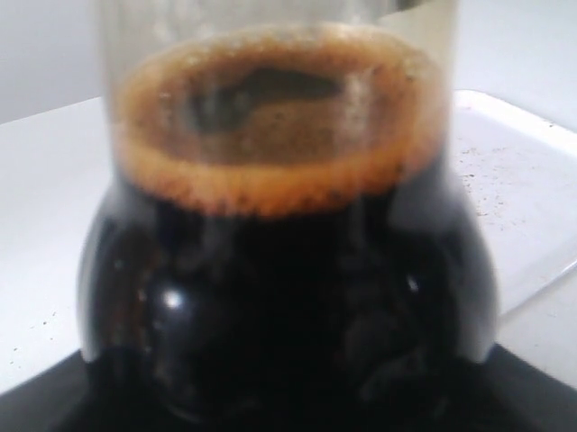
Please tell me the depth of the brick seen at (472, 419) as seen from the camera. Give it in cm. I don't see any brick in this image.
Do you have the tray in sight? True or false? true
